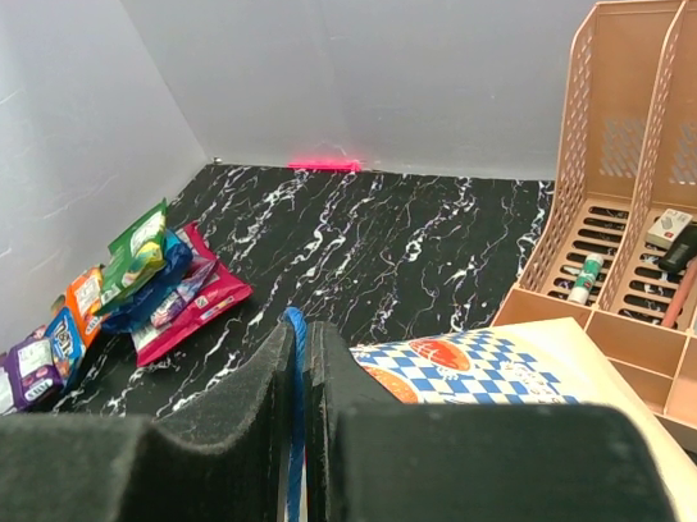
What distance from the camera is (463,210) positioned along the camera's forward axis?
2.562 feet

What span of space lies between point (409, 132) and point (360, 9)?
20.6 cm

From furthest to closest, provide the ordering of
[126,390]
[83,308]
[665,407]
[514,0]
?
[83,308] → [126,390] → [514,0] → [665,407]

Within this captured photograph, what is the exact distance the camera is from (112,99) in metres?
0.92

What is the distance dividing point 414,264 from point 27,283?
654 mm

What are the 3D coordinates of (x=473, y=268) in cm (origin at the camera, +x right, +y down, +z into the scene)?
(17.0, 1.0, 69.3)

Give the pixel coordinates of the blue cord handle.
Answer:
(294,449)

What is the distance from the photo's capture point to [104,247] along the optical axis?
0.95m

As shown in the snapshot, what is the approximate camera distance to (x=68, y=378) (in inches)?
28.45

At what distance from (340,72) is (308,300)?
383mm

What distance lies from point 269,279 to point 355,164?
0.29 metres

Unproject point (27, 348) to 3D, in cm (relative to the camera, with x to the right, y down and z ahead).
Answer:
(-50.7, 13.8, 76.8)

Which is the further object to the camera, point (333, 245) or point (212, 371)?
point (333, 245)

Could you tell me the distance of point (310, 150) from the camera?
0.99m

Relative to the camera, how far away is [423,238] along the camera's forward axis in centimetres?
76.1

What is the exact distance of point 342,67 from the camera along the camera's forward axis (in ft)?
2.71

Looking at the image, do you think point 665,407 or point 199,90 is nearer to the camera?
point 665,407

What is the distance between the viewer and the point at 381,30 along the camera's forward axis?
0.75m
